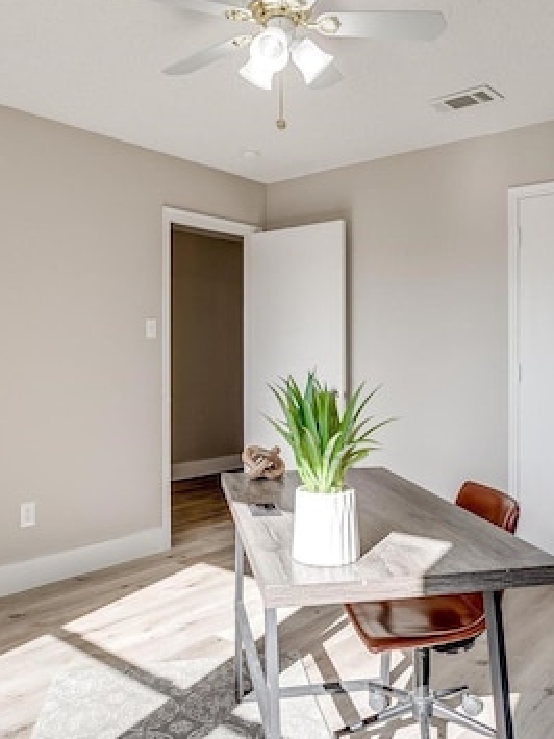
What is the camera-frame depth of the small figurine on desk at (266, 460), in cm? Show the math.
Edges: (242, 462), (285, 462)
Physical span parallel to the image plane ≈ 15.7 cm
Span in the image = 285 - 242 = 43 px
Focal length ≈ 640 px
Distance from the camera = focal length · physical span / span in the image = 640 · 15.7 / 43 = 233.7 cm
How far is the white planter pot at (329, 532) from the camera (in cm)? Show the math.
Edges: (325, 492), (325, 567)
Physical span parallel to the image plane ≈ 16.8 cm
Span in the image = 567 - 492 = 75 px
Distance from the camera = focal length · physical span / span in the image = 640 · 16.8 / 75 = 143.4 cm
